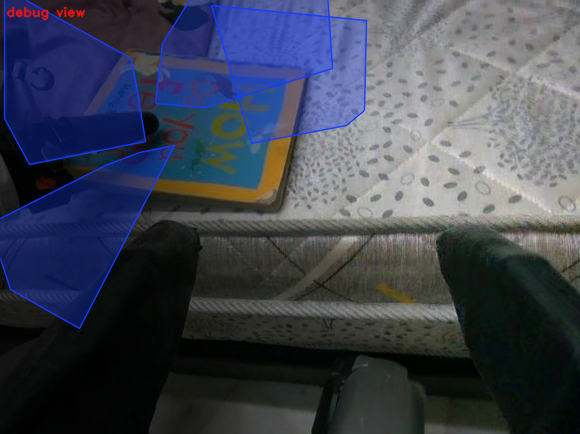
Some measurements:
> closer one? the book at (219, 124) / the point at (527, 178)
The point at (527, 178), by the look of it.
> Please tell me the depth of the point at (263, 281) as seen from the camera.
Somewhere near 28.9 cm.
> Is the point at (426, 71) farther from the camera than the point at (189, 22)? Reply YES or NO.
NO
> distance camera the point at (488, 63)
Somewhere near 32.0 cm.
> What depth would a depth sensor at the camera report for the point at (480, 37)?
34.1 cm from the camera.
